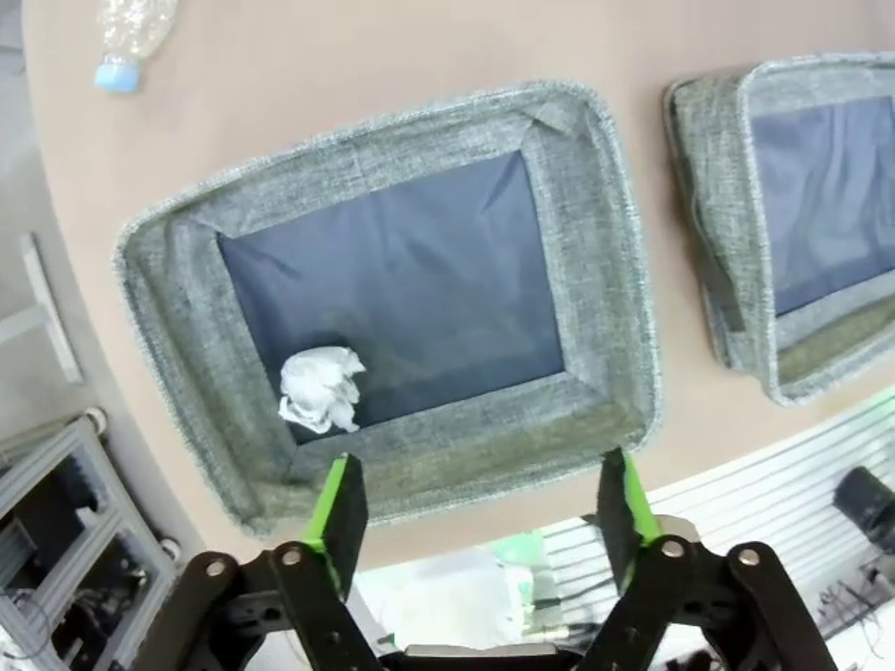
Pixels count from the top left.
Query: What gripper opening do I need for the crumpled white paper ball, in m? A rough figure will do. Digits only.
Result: 0.05
